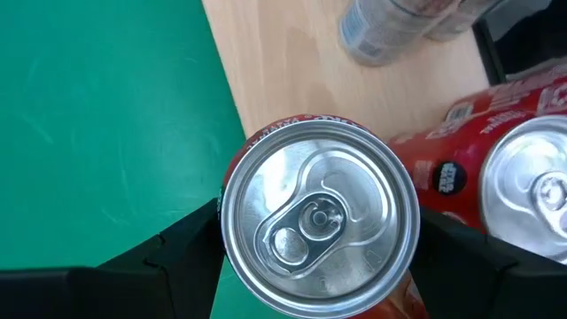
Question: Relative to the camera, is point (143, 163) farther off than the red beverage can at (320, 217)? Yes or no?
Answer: Yes.

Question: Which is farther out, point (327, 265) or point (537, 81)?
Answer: Point (537, 81).

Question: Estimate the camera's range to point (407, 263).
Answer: 8.1 centimetres.

